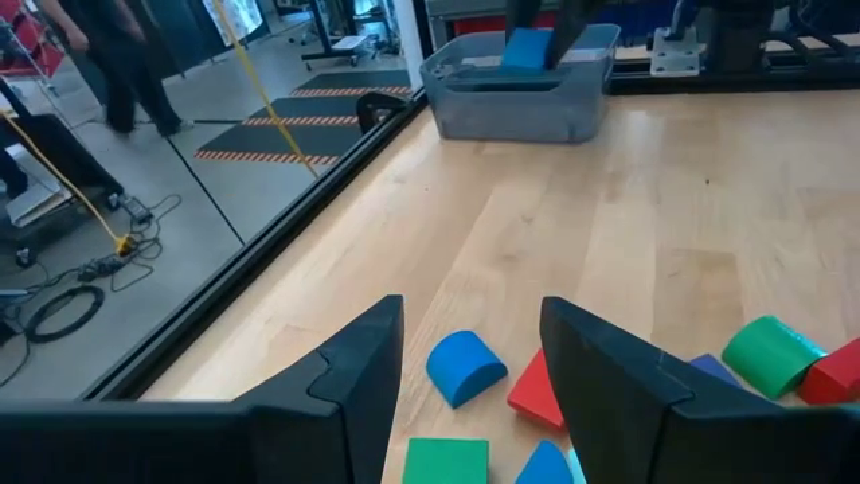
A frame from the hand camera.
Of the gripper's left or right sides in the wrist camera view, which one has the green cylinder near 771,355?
right

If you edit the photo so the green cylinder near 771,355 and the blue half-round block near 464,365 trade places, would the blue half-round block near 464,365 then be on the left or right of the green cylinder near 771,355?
right

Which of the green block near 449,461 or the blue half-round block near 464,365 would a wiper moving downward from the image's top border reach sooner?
the blue half-round block

